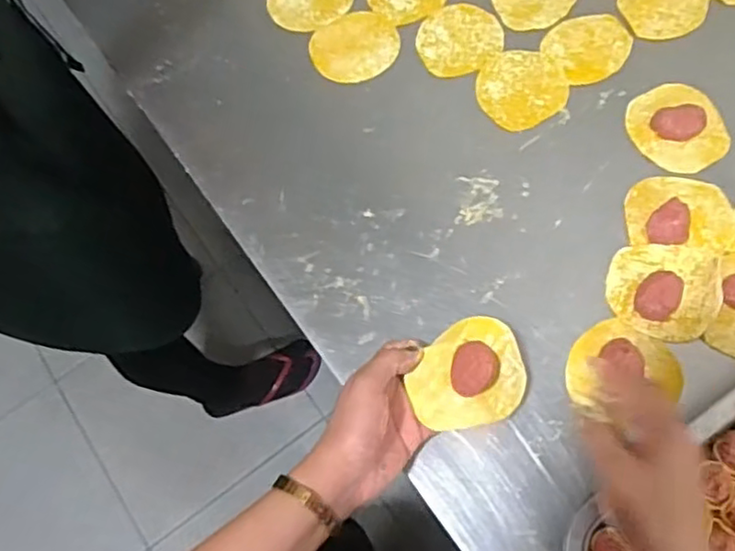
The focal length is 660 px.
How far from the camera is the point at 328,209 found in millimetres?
572

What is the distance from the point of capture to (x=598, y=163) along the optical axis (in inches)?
21.99

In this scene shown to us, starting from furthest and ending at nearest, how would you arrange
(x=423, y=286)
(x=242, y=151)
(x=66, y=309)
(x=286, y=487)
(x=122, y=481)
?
1. (x=122, y=481)
2. (x=66, y=309)
3. (x=242, y=151)
4. (x=423, y=286)
5. (x=286, y=487)

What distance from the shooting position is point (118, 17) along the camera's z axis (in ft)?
2.140

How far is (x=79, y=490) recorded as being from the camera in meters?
1.513

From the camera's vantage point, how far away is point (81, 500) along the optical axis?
4.960 feet

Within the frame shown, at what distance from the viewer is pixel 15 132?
609mm

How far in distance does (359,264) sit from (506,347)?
146 mm

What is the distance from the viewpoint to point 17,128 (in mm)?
613

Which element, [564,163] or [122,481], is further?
[122,481]

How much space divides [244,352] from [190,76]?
0.870m

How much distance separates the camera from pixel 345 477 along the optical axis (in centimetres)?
41.7

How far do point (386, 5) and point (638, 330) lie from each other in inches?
15.06

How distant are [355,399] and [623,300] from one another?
0.234 metres

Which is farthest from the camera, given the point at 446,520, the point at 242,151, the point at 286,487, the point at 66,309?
the point at 66,309

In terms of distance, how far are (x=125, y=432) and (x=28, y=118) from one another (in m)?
0.822

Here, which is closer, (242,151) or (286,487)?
(286,487)

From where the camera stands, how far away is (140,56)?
2.080ft

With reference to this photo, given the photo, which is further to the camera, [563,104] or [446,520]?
[563,104]

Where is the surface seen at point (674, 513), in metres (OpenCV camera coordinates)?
(0.161, 0.125, 0.340)

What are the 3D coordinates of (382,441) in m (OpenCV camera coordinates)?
(0.010, 0.108, 0.434)

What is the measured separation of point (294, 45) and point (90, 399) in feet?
3.081

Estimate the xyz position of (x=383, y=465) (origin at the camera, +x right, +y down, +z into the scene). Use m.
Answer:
(0.011, 0.128, 0.448)
